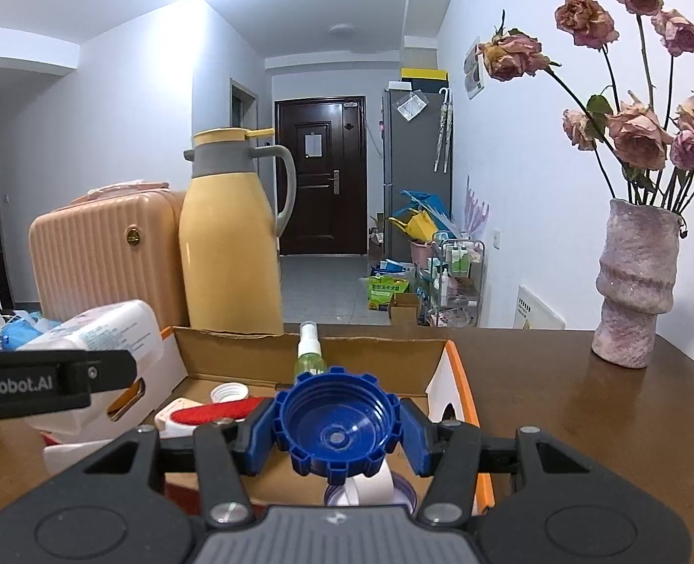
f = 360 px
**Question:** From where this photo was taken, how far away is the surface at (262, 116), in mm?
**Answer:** 4054 millimeters

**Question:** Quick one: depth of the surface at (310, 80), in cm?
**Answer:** 422 centimeters

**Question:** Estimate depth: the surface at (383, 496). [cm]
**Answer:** 20 centimeters

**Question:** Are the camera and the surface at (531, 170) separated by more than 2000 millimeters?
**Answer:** nope

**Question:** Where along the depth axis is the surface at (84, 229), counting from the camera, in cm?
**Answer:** 44 centimeters

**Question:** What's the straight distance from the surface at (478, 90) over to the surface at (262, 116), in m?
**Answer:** 2.98 meters

